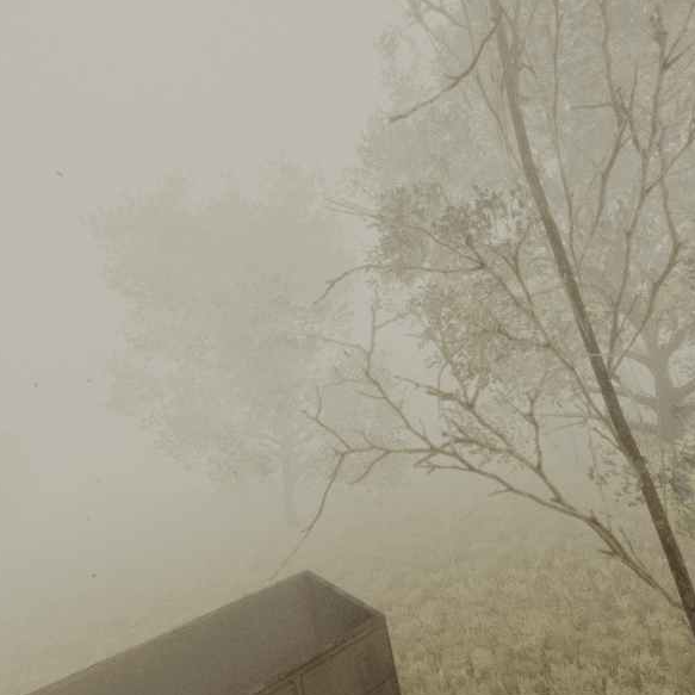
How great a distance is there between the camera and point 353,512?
19.5m

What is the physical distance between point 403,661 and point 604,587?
16.2 feet

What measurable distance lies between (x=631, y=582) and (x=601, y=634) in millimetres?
1461

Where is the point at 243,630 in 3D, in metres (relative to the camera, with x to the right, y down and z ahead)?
(-1.92, 5.24, 6.94)

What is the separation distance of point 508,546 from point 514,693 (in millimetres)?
5766

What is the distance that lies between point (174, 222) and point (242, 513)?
18.4 metres

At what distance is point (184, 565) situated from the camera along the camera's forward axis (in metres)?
17.0

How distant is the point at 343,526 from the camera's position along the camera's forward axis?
18058 millimetres

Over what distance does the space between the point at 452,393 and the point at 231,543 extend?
58.0 feet

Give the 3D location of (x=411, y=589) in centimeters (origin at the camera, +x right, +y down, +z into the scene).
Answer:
(182, 684, 1053)

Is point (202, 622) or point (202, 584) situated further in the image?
point (202, 584)

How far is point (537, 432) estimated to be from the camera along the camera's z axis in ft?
15.5

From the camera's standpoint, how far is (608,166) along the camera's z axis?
4153mm

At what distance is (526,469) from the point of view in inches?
806

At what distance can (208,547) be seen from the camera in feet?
58.5

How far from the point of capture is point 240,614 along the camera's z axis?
6975 millimetres

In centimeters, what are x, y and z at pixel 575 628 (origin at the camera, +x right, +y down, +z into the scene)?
(488, 604, 790)

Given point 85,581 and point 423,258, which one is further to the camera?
point 85,581

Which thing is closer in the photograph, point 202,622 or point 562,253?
point 562,253

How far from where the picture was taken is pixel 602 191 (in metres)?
4.24

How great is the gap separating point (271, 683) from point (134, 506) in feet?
109

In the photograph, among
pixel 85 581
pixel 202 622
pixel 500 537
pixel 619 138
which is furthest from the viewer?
pixel 85 581

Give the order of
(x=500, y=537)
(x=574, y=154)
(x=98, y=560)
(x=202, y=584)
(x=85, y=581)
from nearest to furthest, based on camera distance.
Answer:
(x=574, y=154) → (x=500, y=537) → (x=202, y=584) → (x=85, y=581) → (x=98, y=560)
